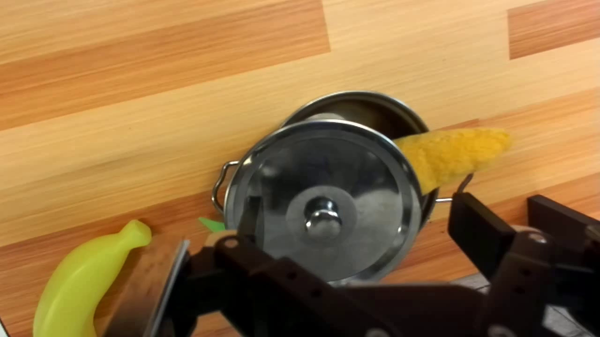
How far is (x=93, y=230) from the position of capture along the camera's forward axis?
0.667ft

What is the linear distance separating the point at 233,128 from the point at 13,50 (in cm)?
11.6

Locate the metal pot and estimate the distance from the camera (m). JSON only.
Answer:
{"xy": [349, 95], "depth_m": 0.197}

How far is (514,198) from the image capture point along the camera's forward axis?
0.240 m

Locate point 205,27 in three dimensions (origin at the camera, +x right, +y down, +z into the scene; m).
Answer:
(-0.052, -0.077, 0.186)

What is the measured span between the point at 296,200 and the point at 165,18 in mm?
118

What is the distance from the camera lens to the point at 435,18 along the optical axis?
20.2cm

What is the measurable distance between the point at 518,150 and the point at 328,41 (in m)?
0.148

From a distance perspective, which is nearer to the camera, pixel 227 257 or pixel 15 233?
pixel 227 257

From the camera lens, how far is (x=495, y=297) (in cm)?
8.0

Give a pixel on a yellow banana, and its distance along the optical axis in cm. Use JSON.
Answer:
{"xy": [85, 280], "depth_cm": 18.6}

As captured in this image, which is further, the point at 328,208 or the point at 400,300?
the point at 328,208

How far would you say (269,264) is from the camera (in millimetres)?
97

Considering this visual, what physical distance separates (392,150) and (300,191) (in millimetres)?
48

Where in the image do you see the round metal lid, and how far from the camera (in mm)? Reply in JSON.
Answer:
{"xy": [323, 169], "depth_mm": 164}

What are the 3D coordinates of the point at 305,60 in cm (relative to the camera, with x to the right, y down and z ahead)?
(0.3, -6.3, 19.8)

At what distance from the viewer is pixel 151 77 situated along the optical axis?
0.188 metres

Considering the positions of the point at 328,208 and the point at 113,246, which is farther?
the point at 113,246

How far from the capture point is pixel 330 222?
0.163m

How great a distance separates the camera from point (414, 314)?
0.273 ft
